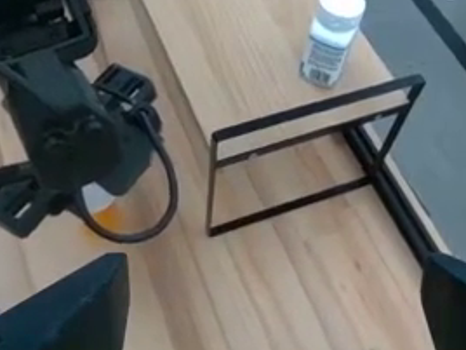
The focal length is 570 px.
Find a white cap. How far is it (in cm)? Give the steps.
Location: (339, 14)
Opposite edges: (319, 5), (364, 10)
Size in the image = √((364 − 319)² + (10 − 5)²) = 45 px
Physical size ≈ 3.8 cm
Depth = focal length × physical size / size in the image = 570 × 3.8 / 45 = 48.1 cm
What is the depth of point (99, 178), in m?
0.386
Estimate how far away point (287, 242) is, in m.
0.612
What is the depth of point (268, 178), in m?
0.652
